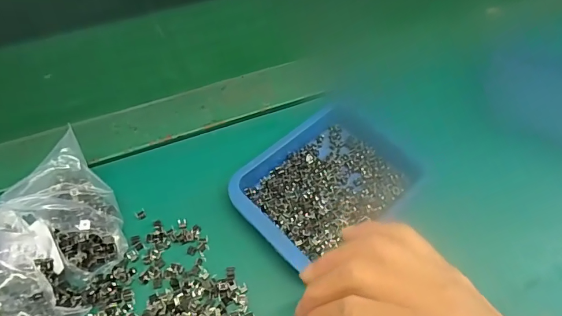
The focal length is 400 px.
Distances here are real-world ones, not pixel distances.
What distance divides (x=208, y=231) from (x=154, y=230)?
0.044 meters

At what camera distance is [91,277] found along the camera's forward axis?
303 mm

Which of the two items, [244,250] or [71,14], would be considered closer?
[244,250]

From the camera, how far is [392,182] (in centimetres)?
36.7

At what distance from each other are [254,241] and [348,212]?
3.28 inches

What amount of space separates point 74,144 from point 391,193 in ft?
0.889

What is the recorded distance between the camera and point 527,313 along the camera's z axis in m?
0.327

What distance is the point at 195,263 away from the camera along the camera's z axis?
31.9cm

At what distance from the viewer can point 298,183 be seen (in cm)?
35.9

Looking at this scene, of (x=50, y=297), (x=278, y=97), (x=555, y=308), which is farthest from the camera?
(x=278, y=97)

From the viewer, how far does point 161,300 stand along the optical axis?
0.299m

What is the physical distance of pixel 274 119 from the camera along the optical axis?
403mm

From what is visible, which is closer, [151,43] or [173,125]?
[173,125]

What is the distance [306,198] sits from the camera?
0.350 m

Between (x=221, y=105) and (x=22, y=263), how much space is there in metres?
0.215

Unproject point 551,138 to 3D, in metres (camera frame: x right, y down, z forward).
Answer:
(0.275, -0.020, 0.409)

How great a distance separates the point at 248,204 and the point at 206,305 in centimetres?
8.3

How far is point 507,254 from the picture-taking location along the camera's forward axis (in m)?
0.350

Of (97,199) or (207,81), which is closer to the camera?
(97,199)

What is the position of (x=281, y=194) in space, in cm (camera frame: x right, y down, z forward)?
(0.1, 3.2, 35.2)

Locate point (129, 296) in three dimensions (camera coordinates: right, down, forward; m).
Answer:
(-0.114, 0.104, 0.303)

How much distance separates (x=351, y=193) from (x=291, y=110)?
0.352 ft

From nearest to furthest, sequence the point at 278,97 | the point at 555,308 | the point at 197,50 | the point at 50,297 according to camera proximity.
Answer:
the point at 50,297
the point at 555,308
the point at 278,97
the point at 197,50
